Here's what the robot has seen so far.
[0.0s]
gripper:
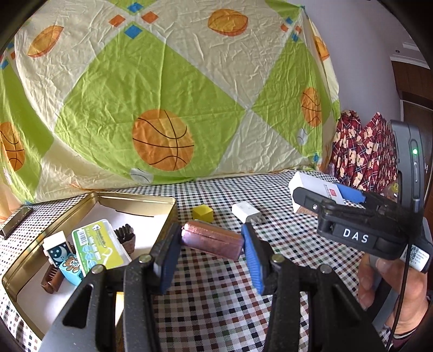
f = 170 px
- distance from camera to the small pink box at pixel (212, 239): 97 mm.
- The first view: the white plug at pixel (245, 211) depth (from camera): 298 mm.
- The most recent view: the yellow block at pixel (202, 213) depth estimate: 289 mm.
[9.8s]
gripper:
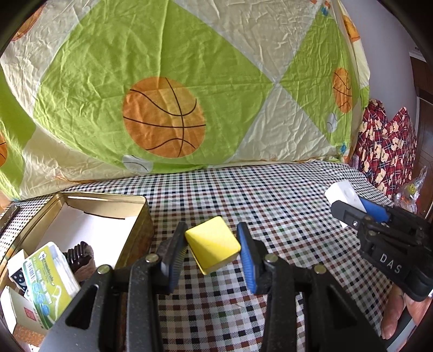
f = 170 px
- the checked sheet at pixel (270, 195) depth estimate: 296 mm.
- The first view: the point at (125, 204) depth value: 289 mm.
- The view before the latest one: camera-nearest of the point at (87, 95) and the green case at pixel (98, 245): The green case at pixel (98, 245).
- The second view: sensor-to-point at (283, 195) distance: 299 mm.
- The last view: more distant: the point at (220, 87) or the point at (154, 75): The point at (220, 87).
